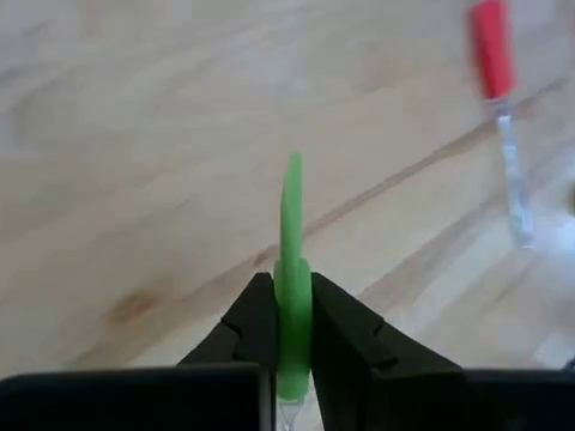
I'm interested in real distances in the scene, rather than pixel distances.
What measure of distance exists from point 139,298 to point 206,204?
0.147 feet

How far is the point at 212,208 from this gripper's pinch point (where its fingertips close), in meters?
0.060

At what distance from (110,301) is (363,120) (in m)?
0.147

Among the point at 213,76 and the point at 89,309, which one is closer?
the point at 89,309

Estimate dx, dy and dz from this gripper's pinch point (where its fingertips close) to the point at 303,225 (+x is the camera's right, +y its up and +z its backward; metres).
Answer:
(0.007, 0.015, -0.075)

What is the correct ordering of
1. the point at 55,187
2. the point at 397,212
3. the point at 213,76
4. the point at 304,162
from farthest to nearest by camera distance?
the point at 397,212
the point at 304,162
the point at 213,76
the point at 55,187

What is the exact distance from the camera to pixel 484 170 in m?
0.274

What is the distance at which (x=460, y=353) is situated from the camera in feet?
0.891

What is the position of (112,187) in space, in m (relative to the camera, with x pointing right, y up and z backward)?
(-0.062, 0.010, -0.132)

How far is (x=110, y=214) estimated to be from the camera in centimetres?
13.3

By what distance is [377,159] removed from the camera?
0.695ft

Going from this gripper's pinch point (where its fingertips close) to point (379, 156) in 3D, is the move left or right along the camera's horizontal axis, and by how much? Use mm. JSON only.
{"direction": "right", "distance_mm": 48}

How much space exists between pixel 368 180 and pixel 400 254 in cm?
5.0

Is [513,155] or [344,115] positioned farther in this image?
[513,155]

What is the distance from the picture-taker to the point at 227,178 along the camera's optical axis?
0.159 m

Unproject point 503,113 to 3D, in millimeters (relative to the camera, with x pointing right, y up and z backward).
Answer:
(149, 71, -283)

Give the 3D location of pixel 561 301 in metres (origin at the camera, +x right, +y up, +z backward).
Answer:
(0.239, -0.075, -0.360)

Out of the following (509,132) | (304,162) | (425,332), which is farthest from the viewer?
(509,132)

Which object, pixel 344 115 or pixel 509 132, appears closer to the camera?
pixel 344 115

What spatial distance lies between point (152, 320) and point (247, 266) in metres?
0.045

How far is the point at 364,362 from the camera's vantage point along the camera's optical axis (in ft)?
0.201

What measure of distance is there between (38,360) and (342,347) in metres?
0.109

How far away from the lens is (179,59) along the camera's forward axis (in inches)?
5.68

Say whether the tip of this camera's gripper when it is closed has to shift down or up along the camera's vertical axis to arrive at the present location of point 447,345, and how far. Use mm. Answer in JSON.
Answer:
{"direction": "down", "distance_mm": 65}

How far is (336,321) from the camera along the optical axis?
0.249 feet

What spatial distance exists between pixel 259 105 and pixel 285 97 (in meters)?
0.015

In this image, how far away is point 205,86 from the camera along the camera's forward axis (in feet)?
0.496
